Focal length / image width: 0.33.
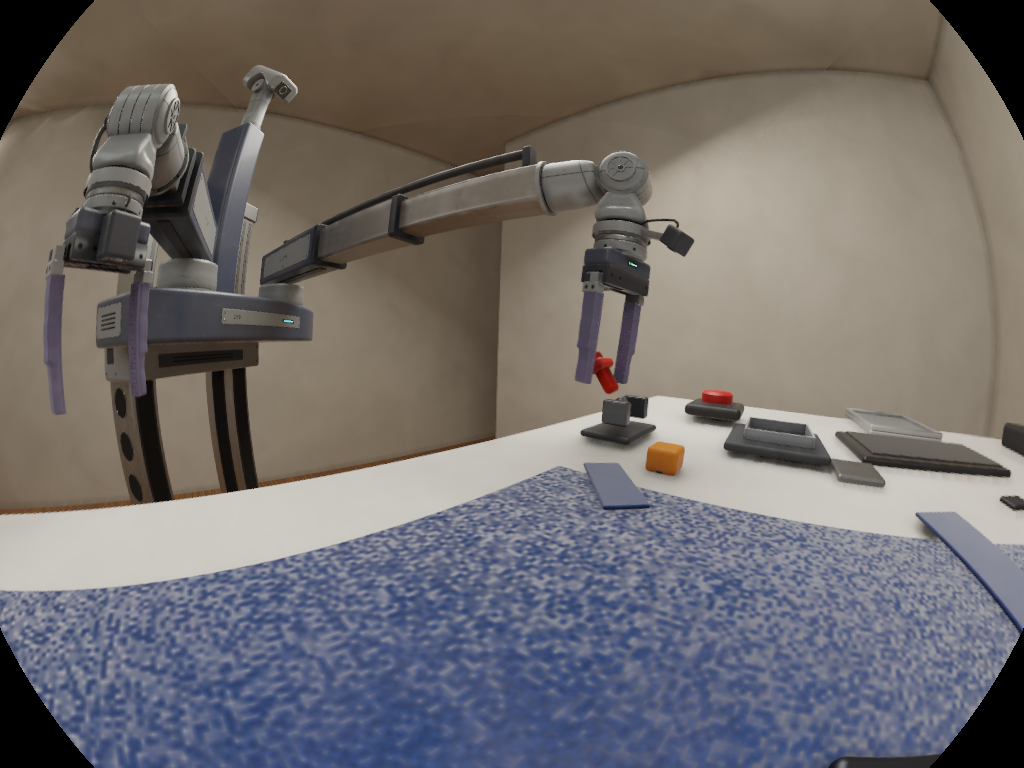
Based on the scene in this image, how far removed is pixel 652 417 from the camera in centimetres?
49.2

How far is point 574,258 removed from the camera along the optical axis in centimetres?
184.5

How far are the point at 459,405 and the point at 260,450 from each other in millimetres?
1622

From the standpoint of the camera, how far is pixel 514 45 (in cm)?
111.1

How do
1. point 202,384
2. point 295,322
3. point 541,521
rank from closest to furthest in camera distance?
point 541,521, point 295,322, point 202,384

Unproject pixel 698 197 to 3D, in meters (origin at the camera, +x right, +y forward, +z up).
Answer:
(0.908, 1.321, 0.908)

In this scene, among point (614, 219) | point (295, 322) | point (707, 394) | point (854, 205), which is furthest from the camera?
point (854, 205)

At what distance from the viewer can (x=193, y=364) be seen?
545mm

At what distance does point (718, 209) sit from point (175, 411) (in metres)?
3.031

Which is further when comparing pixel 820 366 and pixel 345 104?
pixel 345 104

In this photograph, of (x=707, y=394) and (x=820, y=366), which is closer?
(x=707, y=394)

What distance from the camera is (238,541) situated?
123 mm

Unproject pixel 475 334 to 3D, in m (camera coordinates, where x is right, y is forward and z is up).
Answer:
(-0.313, 2.898, 0.424)

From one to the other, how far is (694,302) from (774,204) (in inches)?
25.27

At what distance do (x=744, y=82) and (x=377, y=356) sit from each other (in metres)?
2.858

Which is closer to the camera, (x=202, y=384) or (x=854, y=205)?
(x=854, y=205)

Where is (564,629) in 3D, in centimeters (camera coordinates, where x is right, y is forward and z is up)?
(1.8, 9.4, -8.3)

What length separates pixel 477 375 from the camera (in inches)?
116.63

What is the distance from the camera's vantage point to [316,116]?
4.958 ft

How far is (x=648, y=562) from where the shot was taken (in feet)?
0.429

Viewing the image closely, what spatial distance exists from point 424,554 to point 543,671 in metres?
0.079

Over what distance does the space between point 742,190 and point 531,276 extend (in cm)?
133.6

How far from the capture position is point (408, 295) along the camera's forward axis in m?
2.377
